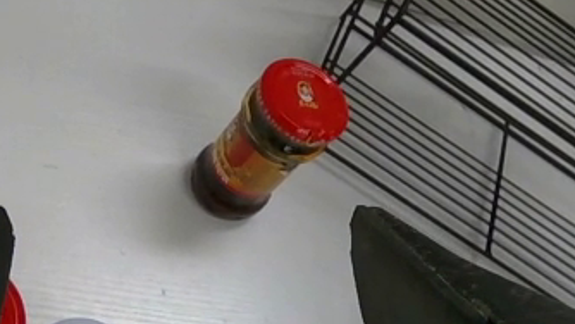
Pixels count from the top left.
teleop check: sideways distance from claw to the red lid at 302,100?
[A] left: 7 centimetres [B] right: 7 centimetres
B
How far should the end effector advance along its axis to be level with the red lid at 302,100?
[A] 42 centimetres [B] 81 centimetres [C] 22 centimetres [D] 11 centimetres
C
